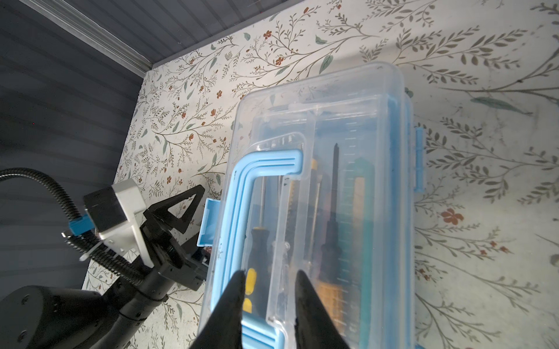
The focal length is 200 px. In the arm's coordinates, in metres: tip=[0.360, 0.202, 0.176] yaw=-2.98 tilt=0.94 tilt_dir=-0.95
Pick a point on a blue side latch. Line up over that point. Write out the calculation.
Blue side latch: at (208, 223)
Where the gripper would land: (341, 259)
Gap right in the image ~ -0.125 m
Gap up in the image ~ 0.040 m
Image right, in the arm's axes = (cos(yaw), sin(yaw)) = (cos(-2.98), sin(-2.98)) = (-0.987, -0.161)
Image up, in the arm's axes = (-sin(yaw), cos(yaw)) = (0.161, -0.987)
Move = gap right * image right + gap up * image up = -0.125 * (-0.987, -0.161) + 0.040 * (0.161, -0.987) = (0.130, -0.019) m
Target = tip + move = (0.360, 0.202) + (0.130, -0.019) = (0.490, 0.183) m
Length of the move = sqrt(0.130**2 + (-0.019)**2) = 0.131 m
Lined up before the move (within 0.02 m)? 0.131 >= 0.02, so no
